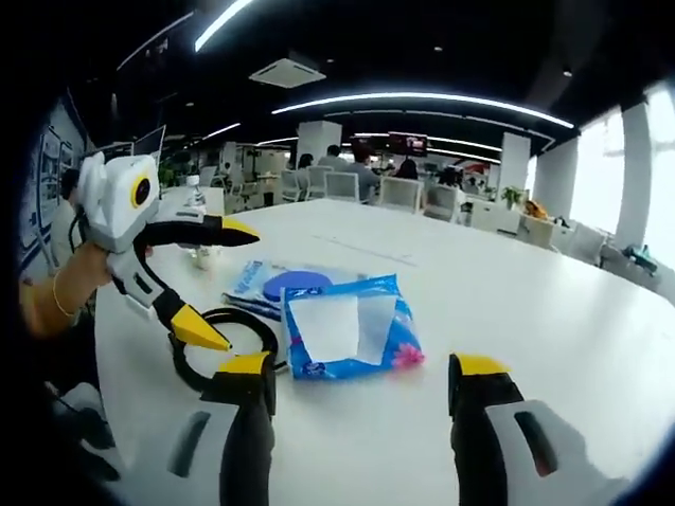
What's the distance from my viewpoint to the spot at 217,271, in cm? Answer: Looks like 37.3cm.
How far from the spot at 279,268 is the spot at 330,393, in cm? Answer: Looks like 22.9cm.
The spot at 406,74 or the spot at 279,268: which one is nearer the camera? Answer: Closer: the spot at 279,268
